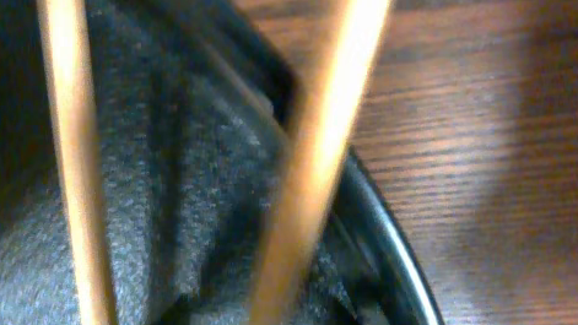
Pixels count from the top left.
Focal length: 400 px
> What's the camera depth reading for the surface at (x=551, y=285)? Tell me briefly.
That's 10 cm.
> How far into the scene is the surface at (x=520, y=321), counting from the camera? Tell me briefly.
Approximately 10 cm.
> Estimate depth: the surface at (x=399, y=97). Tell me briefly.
Approximately 9 cm.
